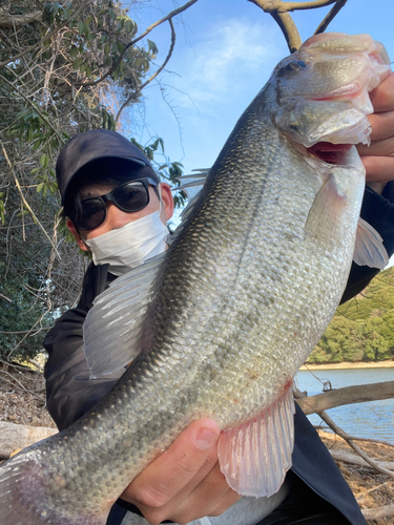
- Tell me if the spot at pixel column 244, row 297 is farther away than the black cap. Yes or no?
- No.
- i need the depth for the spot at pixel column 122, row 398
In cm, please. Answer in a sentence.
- In this image, the depth of the spot at pixel column 122, row 398 is roughly 46.4 cm.
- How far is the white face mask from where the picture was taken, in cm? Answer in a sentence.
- Relative to the camera, the white face mask sits at a depth of 73.3 cm.
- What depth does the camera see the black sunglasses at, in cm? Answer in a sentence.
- As far as I can tell, the black sunglasses are 73.9 cm from the camera.
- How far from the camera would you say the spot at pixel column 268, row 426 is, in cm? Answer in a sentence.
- From the viewpoint of this photo, the spot at pixel column 268, row 426 is 48.5 cm away.
